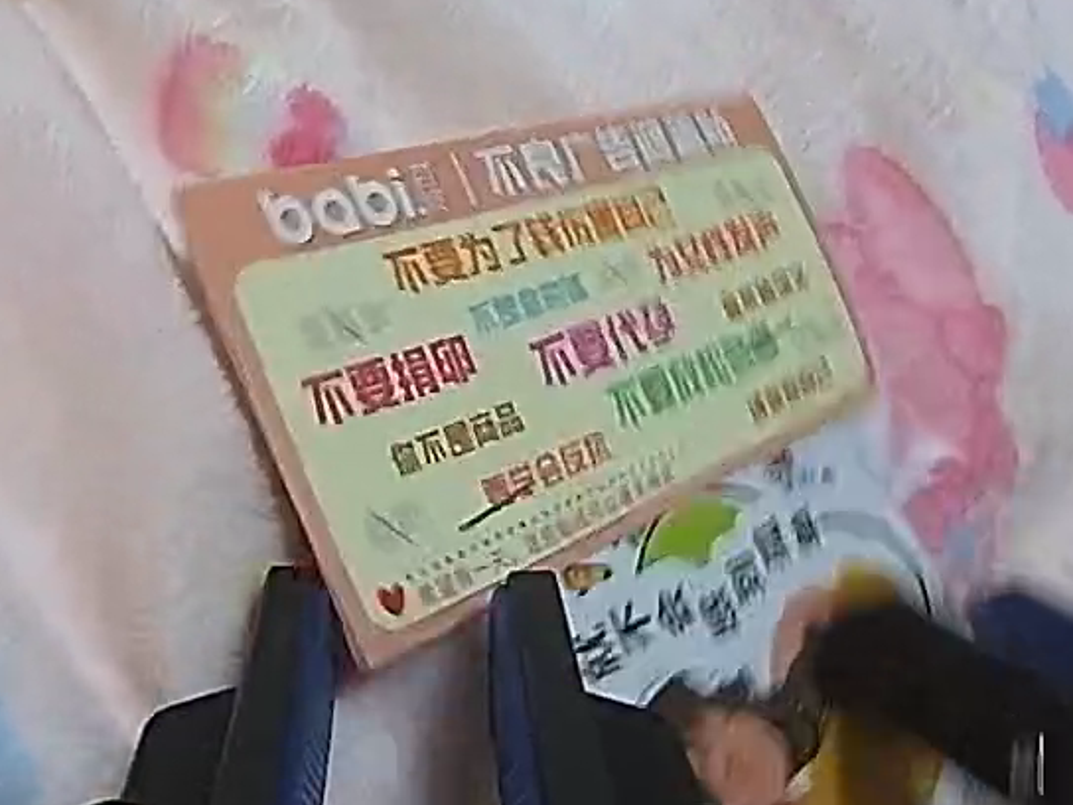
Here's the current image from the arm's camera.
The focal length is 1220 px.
Splitting the image with a vertical line between the orange-bordered card @ (523, 371) and the yellow toy, is the yellow toy in the left or right part?
Right.

If someone viewed this photo upside down, would the yellow toy look lower than the orange-bordered card @ (523, 371) to them?
No.

If a detector's box for the orange-bordered card @ (523, 371) landed squarely on the yellow toy, is the box displaced to the left or right of where it belongs?
Right.

